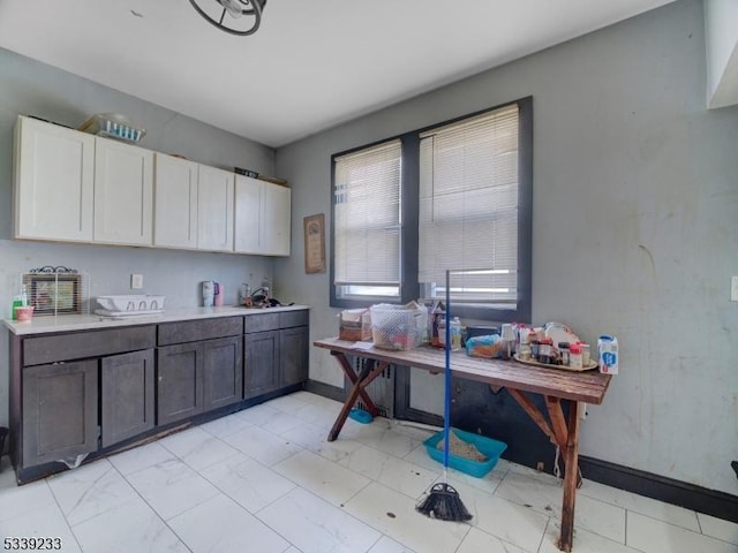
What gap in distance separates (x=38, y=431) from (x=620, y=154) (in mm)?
3775

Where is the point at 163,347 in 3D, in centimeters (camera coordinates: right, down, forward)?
(-154, 53, 247)

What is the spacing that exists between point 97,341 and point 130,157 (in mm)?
1395

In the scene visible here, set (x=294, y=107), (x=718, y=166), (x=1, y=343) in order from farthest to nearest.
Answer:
(x=294, y=107) > (x=1, y=343) > (x=718, y=166)

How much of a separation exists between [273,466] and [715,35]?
335 centimetres

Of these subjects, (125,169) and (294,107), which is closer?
(125,169)

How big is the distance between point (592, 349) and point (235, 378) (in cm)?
273

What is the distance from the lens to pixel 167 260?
120 inches

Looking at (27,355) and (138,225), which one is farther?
(138,225)

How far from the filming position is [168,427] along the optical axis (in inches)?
101

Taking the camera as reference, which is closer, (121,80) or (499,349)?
(499,349)

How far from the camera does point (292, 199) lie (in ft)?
12.4

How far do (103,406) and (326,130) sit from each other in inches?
118

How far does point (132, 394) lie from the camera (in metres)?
2.31

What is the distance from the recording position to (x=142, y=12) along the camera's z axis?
1.91 meters

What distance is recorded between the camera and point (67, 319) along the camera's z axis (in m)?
2.27

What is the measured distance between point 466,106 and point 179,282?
2.95 m

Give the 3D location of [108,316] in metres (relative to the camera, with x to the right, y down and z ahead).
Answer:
(-1.89, 0.29, 2.41)

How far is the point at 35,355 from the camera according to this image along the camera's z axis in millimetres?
1918

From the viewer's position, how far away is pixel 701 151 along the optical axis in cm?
174

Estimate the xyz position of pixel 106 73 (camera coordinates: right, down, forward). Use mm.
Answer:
(-1979, -1535, 2492)

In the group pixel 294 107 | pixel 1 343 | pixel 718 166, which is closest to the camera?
pixel 718 166

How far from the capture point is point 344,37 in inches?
83.1
